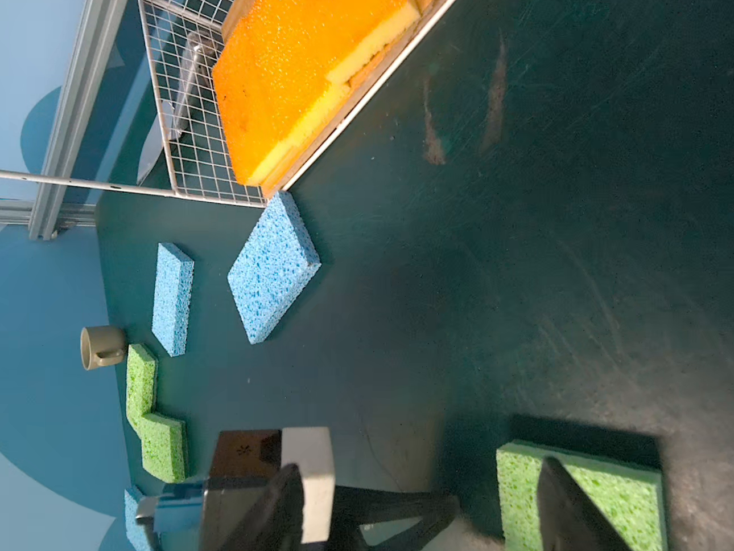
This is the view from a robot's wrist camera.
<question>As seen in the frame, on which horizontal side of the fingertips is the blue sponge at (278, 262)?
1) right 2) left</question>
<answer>2)</answer>
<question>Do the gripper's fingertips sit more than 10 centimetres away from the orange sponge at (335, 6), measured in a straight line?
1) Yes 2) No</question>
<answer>1)</answer>
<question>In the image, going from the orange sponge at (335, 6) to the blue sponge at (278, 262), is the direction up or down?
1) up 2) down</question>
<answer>2)</answer>
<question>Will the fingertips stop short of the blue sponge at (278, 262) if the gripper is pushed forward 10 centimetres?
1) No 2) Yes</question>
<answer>2)</answer>
